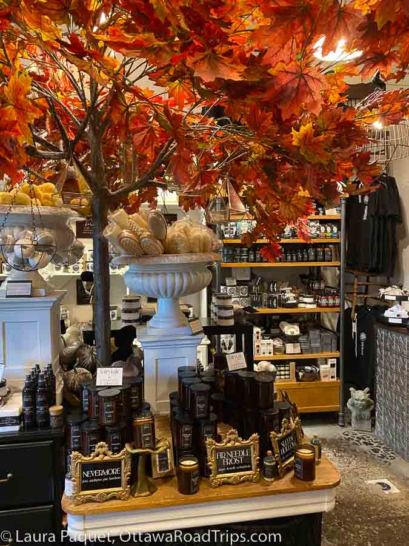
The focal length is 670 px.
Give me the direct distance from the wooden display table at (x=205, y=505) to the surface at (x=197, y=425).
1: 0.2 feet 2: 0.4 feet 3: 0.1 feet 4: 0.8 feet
4
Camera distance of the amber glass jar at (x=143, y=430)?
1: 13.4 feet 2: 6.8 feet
2
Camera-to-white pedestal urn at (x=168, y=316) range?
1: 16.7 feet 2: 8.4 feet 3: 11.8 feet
2
